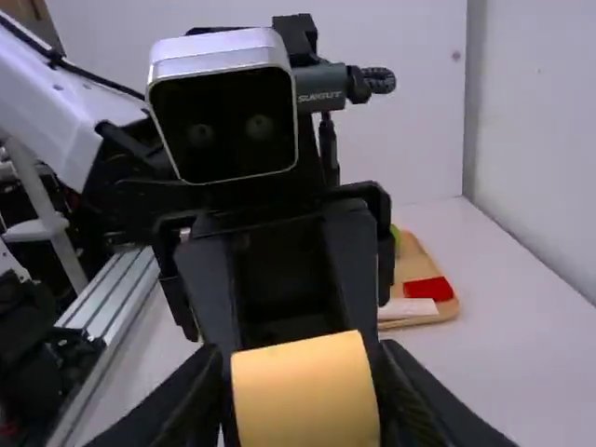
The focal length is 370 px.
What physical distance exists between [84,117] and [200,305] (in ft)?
0.542

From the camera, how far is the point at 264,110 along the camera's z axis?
0.360ft

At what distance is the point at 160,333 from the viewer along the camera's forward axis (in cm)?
57.8

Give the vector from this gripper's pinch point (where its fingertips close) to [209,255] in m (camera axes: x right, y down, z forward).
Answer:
(-0.032, -0.025, 0.033)

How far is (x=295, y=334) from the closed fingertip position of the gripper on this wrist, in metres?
0.062

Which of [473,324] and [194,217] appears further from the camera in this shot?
[473,324]

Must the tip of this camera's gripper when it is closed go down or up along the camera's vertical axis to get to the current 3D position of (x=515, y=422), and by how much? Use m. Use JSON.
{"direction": "down", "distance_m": 0.161}

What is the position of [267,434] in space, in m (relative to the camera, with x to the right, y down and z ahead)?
(-0.007, 0.044, 0.077)

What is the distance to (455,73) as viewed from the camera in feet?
2.447

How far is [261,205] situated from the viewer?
0.503ft

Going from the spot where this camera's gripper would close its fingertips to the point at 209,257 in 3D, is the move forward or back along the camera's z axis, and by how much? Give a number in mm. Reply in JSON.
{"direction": "forward", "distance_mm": 32}

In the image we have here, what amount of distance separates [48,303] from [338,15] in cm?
67.1

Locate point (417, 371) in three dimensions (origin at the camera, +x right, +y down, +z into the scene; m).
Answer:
(0.024, 0.029, 0.073)

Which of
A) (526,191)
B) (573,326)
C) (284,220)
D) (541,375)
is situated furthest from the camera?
(526,191)

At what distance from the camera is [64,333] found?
50.8 cm

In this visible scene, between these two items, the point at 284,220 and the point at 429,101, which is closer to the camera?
the point at 284,220

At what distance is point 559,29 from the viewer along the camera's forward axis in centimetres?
51.5

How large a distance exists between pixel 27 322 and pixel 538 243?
0.747m

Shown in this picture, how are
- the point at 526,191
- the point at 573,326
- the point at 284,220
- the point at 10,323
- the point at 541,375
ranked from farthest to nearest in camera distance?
the point at 526,191 > the point at 573,326 > the point at 541,375 > the point at 10,323 > the point at 284,220

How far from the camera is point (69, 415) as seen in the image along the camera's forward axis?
420 millimetres

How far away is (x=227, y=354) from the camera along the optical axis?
0.339ft

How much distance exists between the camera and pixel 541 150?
23.32 inches

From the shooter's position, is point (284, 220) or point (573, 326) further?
point (573, 326)

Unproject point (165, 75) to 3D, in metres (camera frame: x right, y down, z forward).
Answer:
(-0.035, -0.040, 0.095)

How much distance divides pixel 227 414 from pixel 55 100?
0.706ft

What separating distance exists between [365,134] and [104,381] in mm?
655

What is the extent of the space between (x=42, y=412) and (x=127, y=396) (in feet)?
0.309
